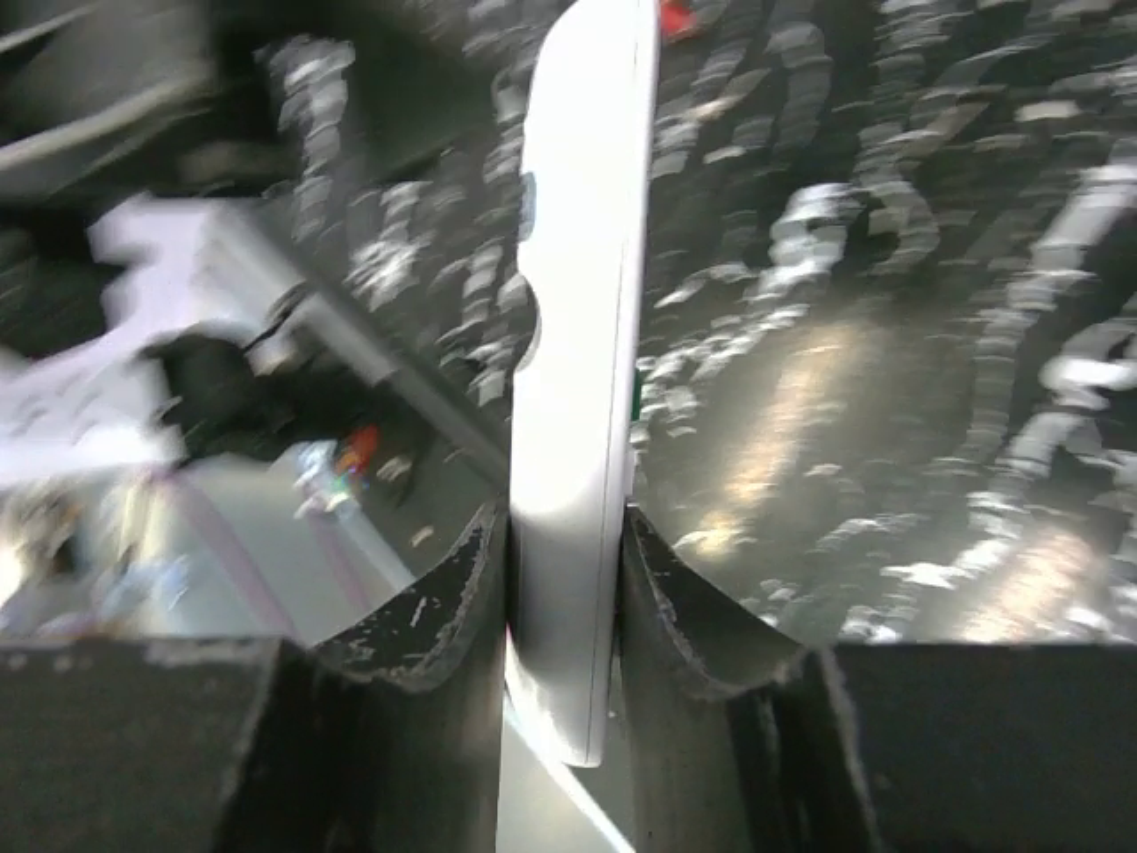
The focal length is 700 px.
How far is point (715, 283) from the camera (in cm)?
35.3
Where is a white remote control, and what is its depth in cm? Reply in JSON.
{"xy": [587, 155], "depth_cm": 10.9}
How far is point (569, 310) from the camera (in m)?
0.12
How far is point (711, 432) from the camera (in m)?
0.36
